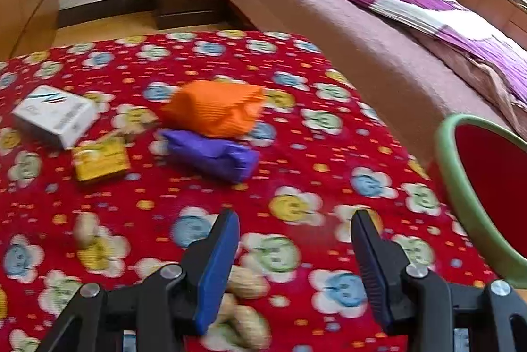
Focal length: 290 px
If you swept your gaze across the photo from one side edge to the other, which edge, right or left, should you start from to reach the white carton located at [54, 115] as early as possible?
left

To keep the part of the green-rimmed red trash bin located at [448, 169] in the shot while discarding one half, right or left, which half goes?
left

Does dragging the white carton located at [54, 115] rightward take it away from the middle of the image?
no

